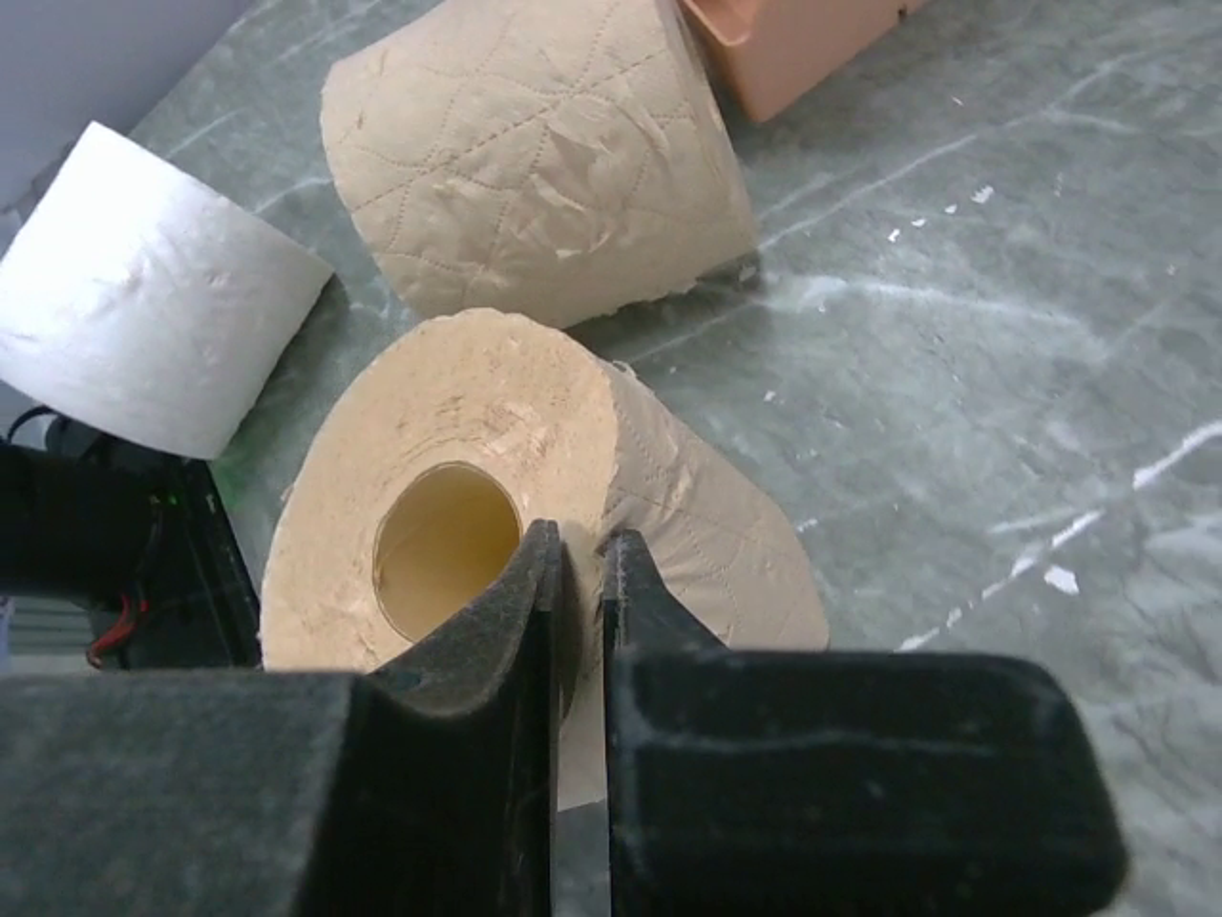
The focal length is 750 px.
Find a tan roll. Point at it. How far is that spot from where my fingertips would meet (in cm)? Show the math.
Where the fingertips would meet: at (609, 538), depth ≈ 14.9 cm
Tan roll: at (531, 161), depth ≈ 21.0 cm
Ahead = object depth - fingertip depth = 21.0 - 14.9 = 6.1 cm
Right of the fingertips ≈ -2.3 cm
Down from the fingertips ≈ -9.9 cm
Straight-line distance = √(ahead² + right² + down²) = √(6.1² + (-2.3)² + (-9.9)²) = 11.9 cm
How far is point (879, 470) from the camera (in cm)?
24.3
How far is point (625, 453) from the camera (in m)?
0.152
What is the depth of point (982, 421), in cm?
23.5
